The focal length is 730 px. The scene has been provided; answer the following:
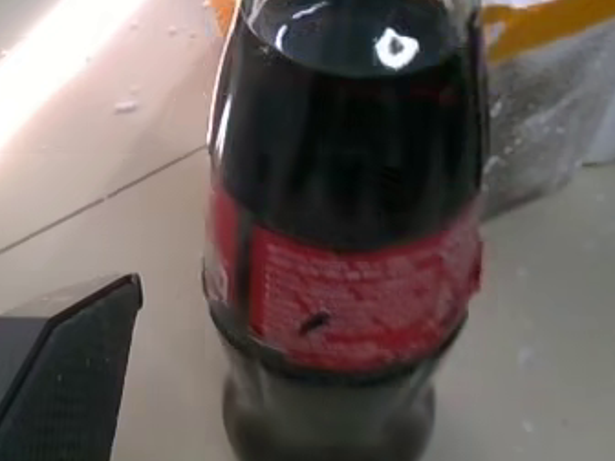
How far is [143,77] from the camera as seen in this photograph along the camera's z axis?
0.319m

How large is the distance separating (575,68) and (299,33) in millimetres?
132

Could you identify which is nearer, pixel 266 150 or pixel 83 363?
pixel 83 363

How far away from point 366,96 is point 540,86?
11.9 cm

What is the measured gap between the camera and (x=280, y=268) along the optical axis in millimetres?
131

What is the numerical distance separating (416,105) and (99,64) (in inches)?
9.54

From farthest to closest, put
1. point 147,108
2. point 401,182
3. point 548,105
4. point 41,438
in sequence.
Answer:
point 147,108 → point 548,105 → point 401,182 → point 41,438

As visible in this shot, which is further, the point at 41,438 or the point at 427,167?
the point at 427,167

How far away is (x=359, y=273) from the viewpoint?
128 millimetres

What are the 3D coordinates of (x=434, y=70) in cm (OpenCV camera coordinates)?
(2.0, -2.5, 11.5)

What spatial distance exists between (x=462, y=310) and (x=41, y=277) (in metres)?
0.155

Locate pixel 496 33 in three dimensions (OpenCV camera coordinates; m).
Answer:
(0.048, -0.049, 0.182)

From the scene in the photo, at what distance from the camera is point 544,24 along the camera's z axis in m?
0.190

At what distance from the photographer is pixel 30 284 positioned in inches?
9.66

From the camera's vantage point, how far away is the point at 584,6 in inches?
7.62

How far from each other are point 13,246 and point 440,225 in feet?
0.593

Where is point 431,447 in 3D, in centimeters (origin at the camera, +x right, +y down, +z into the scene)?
(3.5, 6.1, 20.1)

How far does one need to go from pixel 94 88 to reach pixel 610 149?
0.699 feet

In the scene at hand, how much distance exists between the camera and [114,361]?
0.092 meters

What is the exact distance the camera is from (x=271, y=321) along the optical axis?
140mm

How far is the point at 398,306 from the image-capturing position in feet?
0.443

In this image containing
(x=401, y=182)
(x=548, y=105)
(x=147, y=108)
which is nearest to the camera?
(x=401, y=182)

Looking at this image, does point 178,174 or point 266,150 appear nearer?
point 266,150
